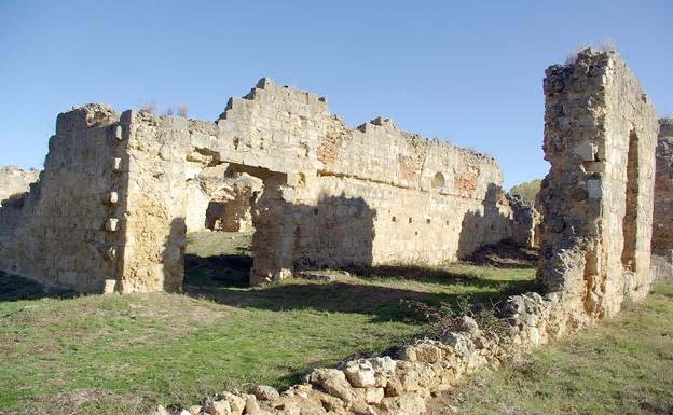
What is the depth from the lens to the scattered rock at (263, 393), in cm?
450.4
